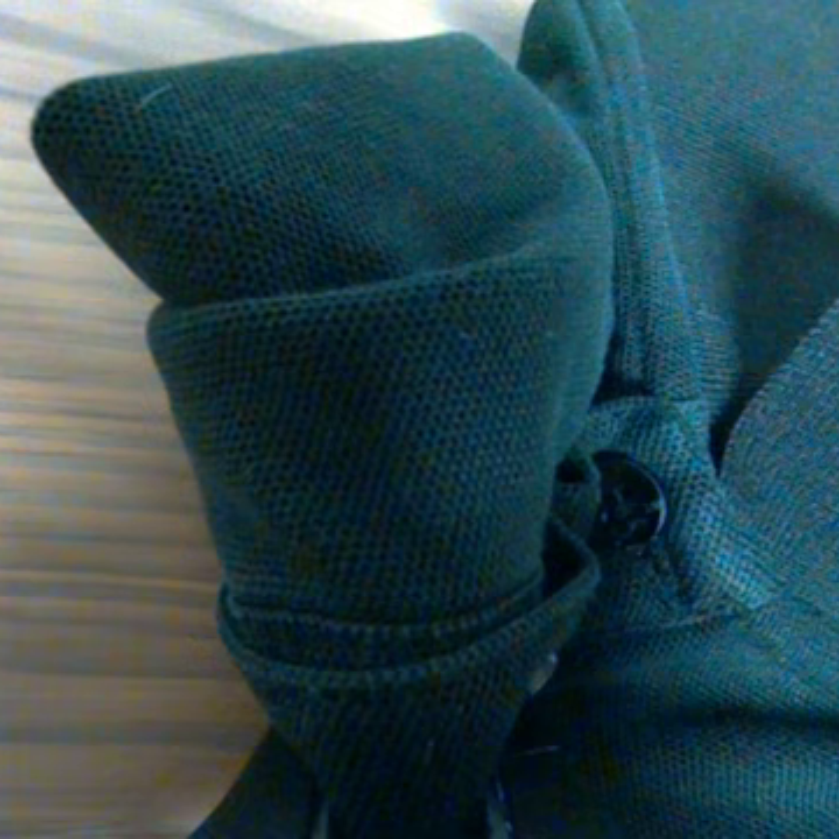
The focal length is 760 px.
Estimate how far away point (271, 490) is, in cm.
6.7
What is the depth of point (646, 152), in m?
0.10
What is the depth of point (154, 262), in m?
0.07
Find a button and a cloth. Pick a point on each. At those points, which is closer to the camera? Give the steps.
Button: pixel (632, 502), depth ≈ 10.3 cm
Cloth: pixel (504, 269), depth ≈ 6.9 cm
Depths: 6.9 < 10.3
Closer: cloth
